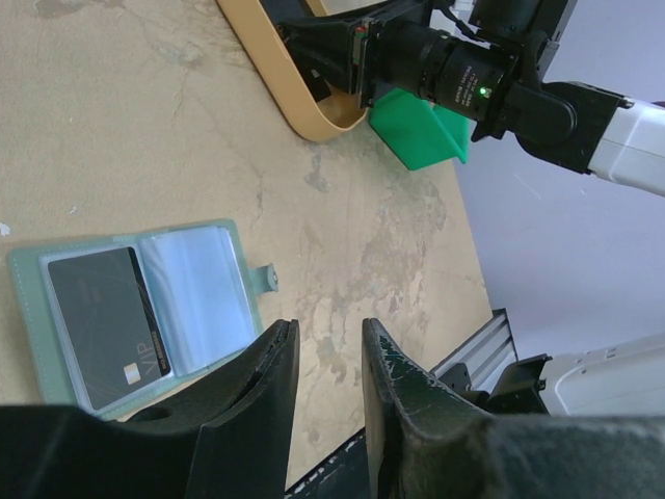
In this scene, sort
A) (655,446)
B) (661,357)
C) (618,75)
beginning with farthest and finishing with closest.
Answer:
1. (618,75)
2. (661,357)
3. (655,446)

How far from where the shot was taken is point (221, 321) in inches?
12.71

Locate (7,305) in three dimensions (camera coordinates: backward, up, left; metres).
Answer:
(-0.242, -0.030, 0.172)

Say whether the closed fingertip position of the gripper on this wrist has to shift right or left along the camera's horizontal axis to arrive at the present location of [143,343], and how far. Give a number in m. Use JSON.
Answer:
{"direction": "left", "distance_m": 0.115}

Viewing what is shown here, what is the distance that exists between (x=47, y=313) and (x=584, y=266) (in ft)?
2.196

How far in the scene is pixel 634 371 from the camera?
0.356 meters

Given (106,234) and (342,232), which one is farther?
(342,232)

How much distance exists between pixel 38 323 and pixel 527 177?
653 millimetres

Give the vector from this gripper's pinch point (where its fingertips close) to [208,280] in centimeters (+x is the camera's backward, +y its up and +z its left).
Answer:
(-17.3, 0.5, 8.7)

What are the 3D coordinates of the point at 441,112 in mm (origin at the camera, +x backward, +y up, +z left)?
(-634, 195, -156)

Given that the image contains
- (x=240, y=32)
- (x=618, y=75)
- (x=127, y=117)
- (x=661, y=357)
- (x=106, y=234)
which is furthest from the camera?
(x=618, y=75)

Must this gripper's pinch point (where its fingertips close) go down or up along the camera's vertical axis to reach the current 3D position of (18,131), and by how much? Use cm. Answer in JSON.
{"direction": "up", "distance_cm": 9.4}

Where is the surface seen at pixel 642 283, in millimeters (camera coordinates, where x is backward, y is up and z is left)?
(-606, -48, -438)

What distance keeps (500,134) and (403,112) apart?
19.0 centimetres

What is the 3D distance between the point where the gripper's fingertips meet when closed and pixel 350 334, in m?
0.305

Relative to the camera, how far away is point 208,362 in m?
0.309

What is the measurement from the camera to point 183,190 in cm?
33.7

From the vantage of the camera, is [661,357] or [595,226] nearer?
[661,357]

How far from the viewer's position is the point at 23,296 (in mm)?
232

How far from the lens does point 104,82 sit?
309mm

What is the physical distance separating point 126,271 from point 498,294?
2.029ft

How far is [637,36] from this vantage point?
0.565m

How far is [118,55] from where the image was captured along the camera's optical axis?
12.62 inches

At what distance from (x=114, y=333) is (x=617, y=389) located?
389 millimetres

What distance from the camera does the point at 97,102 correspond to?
0.301 m

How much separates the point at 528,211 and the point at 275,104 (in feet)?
1.474

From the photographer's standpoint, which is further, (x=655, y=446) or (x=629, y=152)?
(x=629, y=152)
